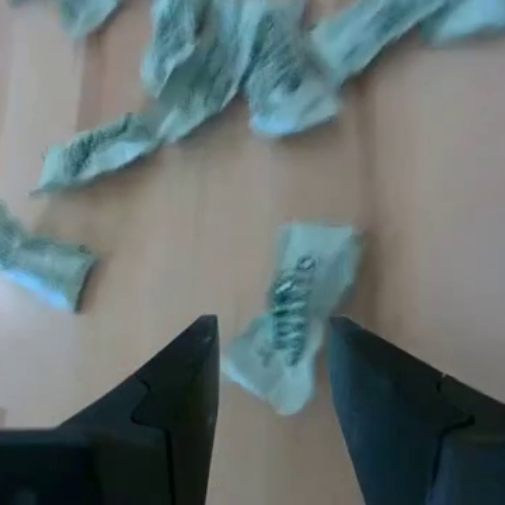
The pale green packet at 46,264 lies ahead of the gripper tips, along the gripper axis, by 2.5 inches.
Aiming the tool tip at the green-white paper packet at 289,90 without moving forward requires 0.3 inches to the right and 2.2 inches up.
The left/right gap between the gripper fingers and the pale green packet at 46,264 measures 3.2 inches to the left.
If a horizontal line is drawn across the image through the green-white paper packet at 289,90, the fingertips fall below it.
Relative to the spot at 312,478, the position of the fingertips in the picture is higher.
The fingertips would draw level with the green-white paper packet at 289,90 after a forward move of 2.3 inches.
